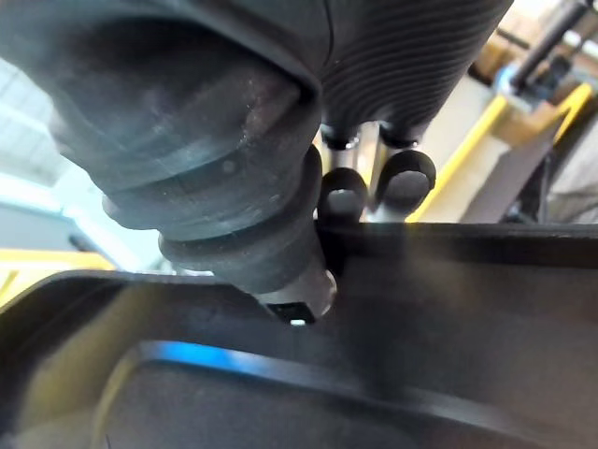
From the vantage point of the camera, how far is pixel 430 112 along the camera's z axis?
86 mm

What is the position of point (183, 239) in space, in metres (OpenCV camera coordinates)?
(-0.025, 0.001, 0.065)

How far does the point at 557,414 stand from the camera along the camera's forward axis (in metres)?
0.090

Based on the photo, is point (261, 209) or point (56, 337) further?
point (56, 337)

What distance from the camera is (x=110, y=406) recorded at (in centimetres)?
13.9

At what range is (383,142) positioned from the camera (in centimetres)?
10.7

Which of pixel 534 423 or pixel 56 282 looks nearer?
pixel 534 423

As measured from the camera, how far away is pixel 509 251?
0.344 feet

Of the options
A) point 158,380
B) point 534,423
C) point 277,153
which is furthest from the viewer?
point 158,380

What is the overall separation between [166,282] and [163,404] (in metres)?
0.059

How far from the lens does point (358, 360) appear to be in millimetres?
111

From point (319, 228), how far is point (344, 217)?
1.2 centimetres

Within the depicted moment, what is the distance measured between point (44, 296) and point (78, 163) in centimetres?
16.7

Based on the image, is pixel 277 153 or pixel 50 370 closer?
pixel 277 153

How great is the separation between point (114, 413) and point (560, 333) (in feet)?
0.628

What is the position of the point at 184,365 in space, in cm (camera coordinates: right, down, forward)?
(-5.1, 6.1, 13.3)

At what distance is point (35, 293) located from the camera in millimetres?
167

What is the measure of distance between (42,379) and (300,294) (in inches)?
6.83

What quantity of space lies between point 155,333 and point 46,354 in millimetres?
79

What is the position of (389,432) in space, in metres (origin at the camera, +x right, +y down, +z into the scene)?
(0.034, 0.069, 0.098)

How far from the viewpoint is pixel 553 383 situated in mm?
93

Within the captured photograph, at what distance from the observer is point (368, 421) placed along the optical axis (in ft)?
0.332

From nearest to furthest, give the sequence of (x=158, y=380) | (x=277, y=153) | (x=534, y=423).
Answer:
(x=277, y=153), (x=534, y=423), (x=158, y=380)
